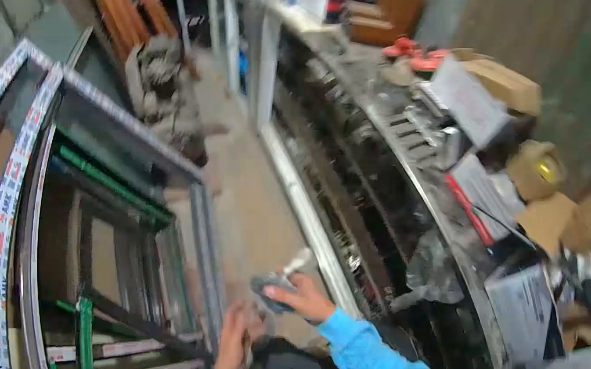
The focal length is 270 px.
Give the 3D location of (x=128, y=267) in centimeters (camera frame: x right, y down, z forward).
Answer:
(-99.3, 48.7, 133.7)

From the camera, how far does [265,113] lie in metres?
1.70

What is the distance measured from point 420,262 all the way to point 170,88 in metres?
1.30

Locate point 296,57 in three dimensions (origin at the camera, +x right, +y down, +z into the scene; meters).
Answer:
(0.020, -0.628, 1.229)

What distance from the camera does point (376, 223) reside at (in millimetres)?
965

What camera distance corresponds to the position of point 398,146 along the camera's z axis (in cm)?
65.2

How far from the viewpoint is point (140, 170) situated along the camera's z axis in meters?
1.13

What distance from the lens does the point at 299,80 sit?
1.27 metres

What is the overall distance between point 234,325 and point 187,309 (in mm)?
935

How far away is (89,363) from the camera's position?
1.281 ft

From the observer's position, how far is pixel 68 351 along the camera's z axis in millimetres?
376

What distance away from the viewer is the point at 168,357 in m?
0.94

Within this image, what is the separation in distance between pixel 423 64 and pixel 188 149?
1210mm

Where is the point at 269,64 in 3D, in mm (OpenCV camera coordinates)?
(-125, -665, 1381)

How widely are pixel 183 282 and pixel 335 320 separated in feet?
3.62

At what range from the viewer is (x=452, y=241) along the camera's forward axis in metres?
0.54

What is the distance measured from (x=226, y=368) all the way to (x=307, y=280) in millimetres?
221
